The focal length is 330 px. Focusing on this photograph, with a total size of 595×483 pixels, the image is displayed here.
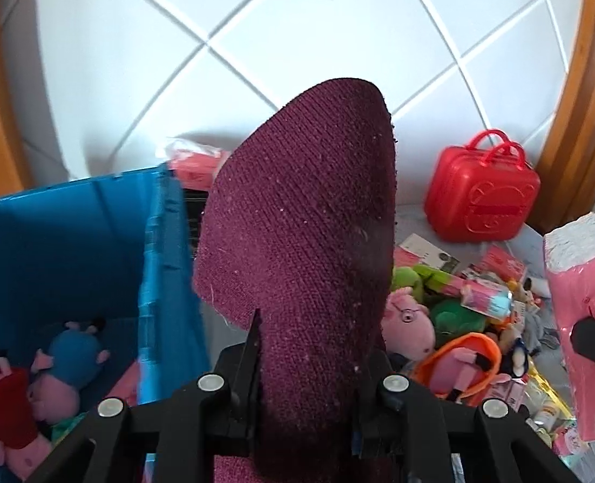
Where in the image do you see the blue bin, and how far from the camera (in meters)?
[31, 280], 0.478 meters

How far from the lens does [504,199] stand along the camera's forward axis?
690 millimetres

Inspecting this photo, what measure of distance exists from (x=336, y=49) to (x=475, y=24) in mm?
355

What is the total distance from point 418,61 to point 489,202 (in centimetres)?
36.4

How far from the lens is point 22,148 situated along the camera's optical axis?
0.529m

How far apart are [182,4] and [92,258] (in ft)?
1.592

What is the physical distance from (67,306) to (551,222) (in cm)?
143.5

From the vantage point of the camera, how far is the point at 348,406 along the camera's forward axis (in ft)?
0.248

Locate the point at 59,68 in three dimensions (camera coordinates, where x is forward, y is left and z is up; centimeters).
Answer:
(48.0, 48.2, 34.8)

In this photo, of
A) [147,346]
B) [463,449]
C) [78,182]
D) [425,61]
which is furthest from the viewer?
[425,61]

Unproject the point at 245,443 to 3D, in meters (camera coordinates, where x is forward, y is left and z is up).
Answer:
(0.065, 0.012, -0.046)

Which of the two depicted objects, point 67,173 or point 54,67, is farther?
point 67,173

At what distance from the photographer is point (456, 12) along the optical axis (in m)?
0.551

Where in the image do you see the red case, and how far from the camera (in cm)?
(481, 195), 68.3 cm

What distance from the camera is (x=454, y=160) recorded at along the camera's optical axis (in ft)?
2.363

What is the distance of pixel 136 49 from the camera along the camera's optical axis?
510 millimetres

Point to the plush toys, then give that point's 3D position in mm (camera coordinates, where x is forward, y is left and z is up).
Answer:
(36,388), at (364, 406, -230)

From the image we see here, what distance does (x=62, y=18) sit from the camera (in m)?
0.411

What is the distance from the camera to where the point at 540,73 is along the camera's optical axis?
2.182ft

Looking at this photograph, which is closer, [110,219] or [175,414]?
[175,414]
